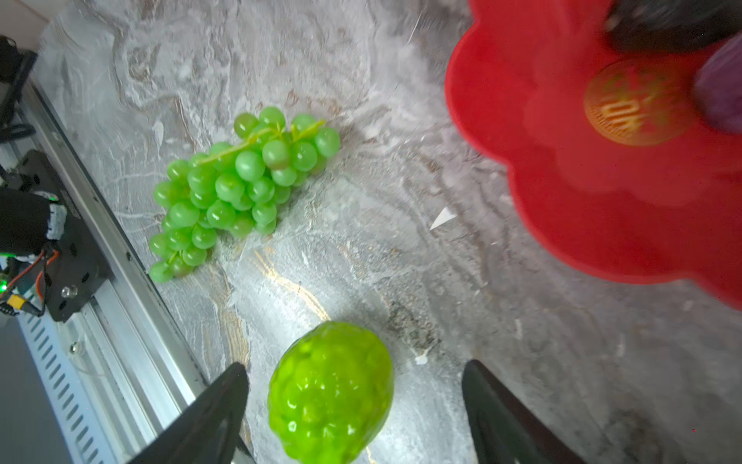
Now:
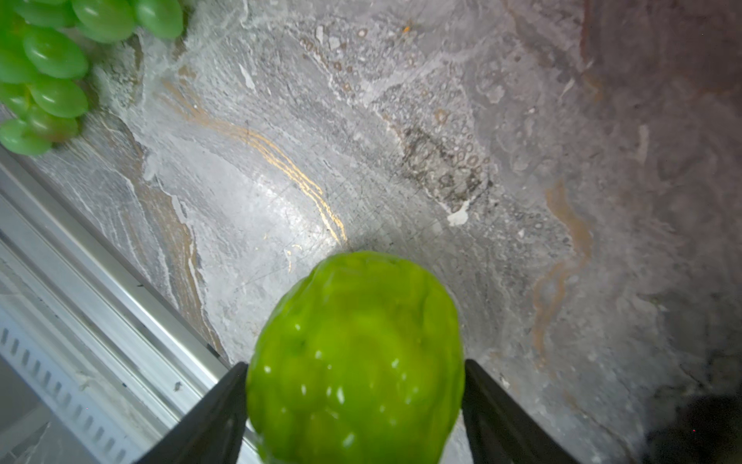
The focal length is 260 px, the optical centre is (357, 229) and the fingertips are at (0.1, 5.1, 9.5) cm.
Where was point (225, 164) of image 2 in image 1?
[282, 304]
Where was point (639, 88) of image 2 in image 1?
[512, 300]
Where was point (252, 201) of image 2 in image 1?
[295, 330]
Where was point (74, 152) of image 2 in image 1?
[185, 281]
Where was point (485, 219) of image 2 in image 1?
[437, 363]
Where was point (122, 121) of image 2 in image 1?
[223, 269]
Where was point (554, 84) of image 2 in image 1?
[469, 290]
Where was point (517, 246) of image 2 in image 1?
[457, 383]
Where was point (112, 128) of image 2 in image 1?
[215, 272]
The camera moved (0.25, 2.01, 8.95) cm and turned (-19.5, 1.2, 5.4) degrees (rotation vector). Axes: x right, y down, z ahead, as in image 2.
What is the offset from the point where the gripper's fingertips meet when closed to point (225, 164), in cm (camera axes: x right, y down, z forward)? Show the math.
Match in image 1: (282, 304)
Lens distortion: small
Corrected for the turn = (282, 304) rotated by (19.5, -1.2, -5.4) degrees = (282, 220)
Disparity in x = 282 - 225 = 57 px
Pixels from centre = 282 - 357 = -75 px
Depth = (focal length · move right - pixels from centre · move ahead) / disparity = (260 · 0.25 - (-75) · 8.95) / 57 = (65 - (-671.25)) / 57 = 736.25 / 57 = 12.9 cm
Right of the camera ≈ -6.5 cm
Down from the camera ≈ -3.0 cm
From the fingertips = (right, down, depth) - fingertips = (-6.5, -3.0, 12.9) - (0.1, 5.1, 9.5) = (-6.6, -8.1, 3.4) cm
Between the fingers? no
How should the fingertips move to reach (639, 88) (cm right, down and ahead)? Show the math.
Match in image 1: (512, 300)
Lens distortion: small
Corrected for the turn = (512, 300) rotated by (19.5, -1.2, -5.4) degrees = (503, 196)
Disparity in x = 503 - 639 = -136 px
Pixels from centre = 503 - 357 = 146 px
Depth = (focal length · move right - pixels from centre · move ahead) / disparity = (260 · 0.25 - 146 · 8.95) / (-136) = (65 - 1306.7) / (-136) = -1241.7 / (-136) = 9.1 cm
Right of the camera ≈ 10.0 cm
Down from the camera ≈ -4.6 cm
From the fingertips = (right, down, depth) - fingertips = (10.0, -4.6, 9.1) - (0.1, 5.1, 9.5) = (9.9, -9.7, -0.4) cm
Between the fingers? no
